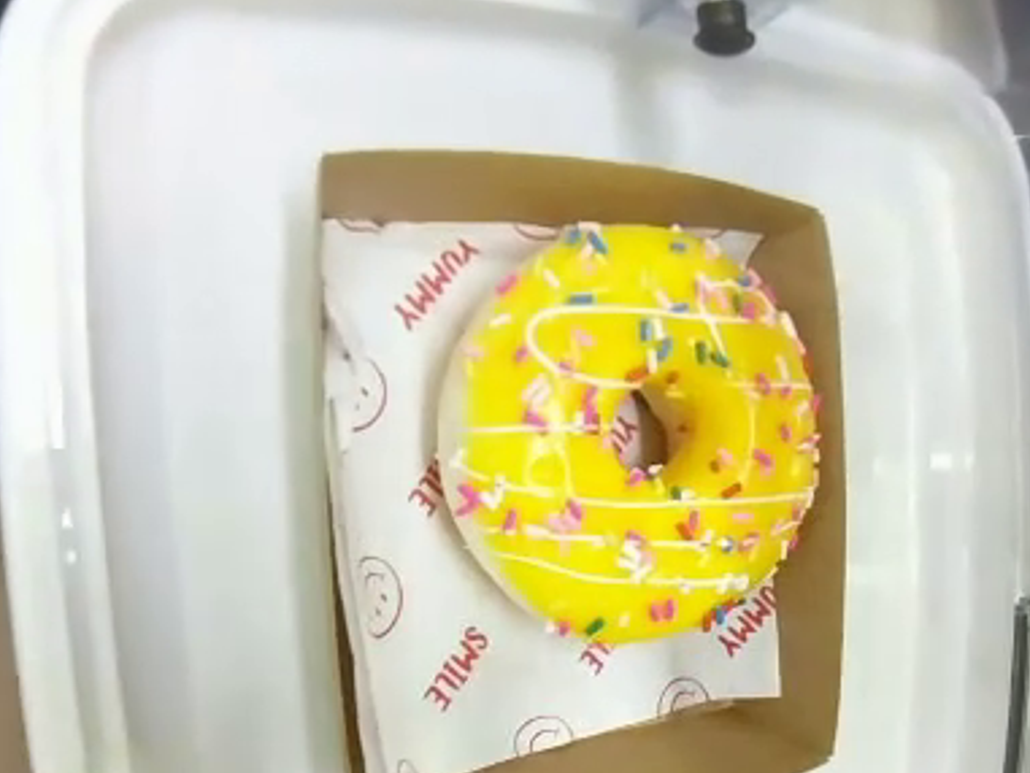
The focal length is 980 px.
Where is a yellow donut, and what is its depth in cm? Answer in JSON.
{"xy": [609, 550], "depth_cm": 20.0}
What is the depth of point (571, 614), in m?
0.21
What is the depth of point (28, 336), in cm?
16.7
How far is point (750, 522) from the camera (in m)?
0.21
